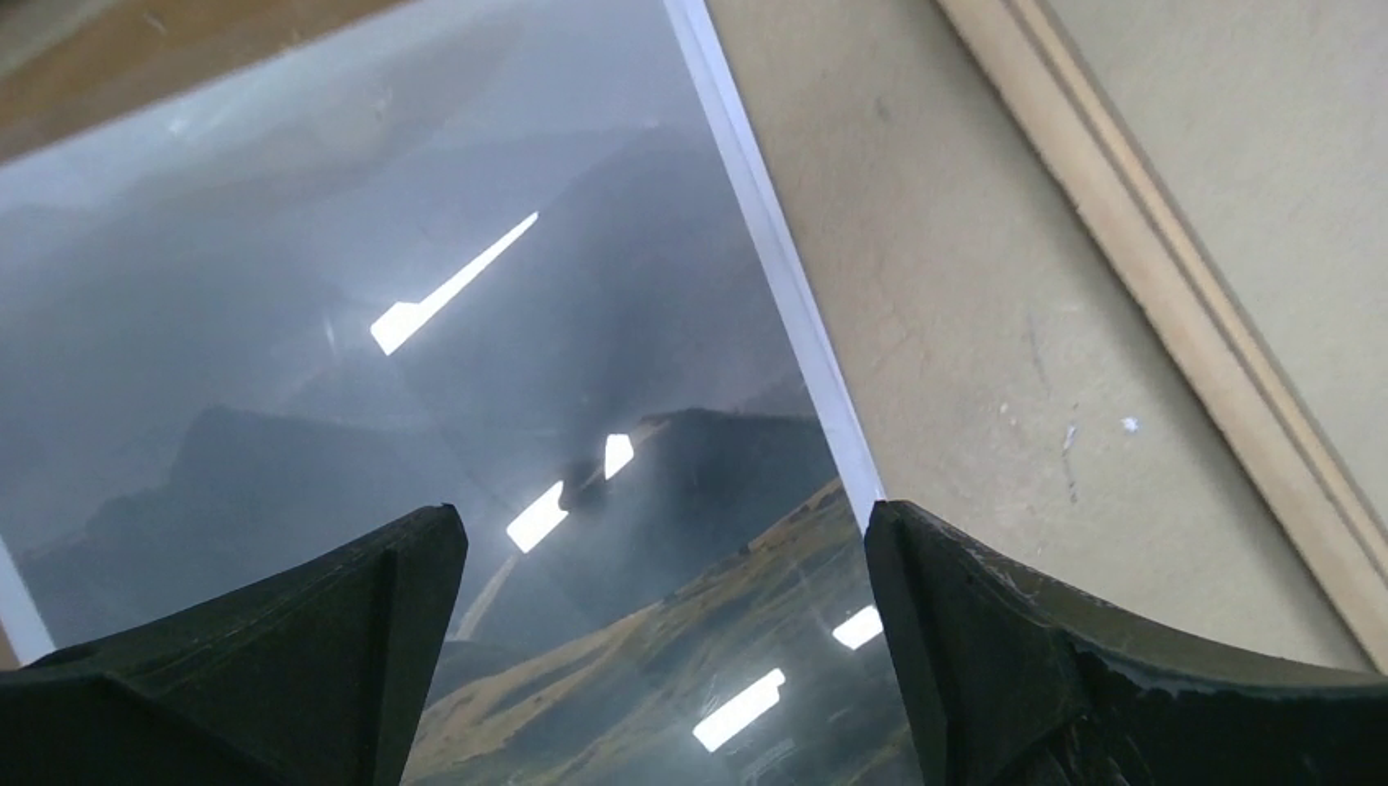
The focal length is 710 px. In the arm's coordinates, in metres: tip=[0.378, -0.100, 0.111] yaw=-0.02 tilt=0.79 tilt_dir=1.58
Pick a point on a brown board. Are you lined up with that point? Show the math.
Brown board: pixel (99, 82)
Spot straight below the gripper: (687, 464)
Error right in the picture ≈ -0.191 m
Error up in the picture ≈ 0.124 m
Picture right, in the arm's axes = (cos(yaw), sin(yaw)) = (cos(-0.02), sin(-0.02)) = (1.000, -0.020)
Picture up, in the arm's axes = (-sin(yaw), cos(yaw)) = (0.020, 1.000)
Move = error right × picture right + error up × picture up = -0.191 × (1.000, -0.020) + 0.124 × (0.020, 1.000) = (-0.189, 0.128) m
Goal = tip + move = (0.378, -0.100) + (-0.189, 0.128) = (0.189, 0.028) m
Distance to move = √((-0.189)² + 0.128²) = 0.228 m
Lined up (within 0.02 m)? 0.228 ≥ 0.02, so no
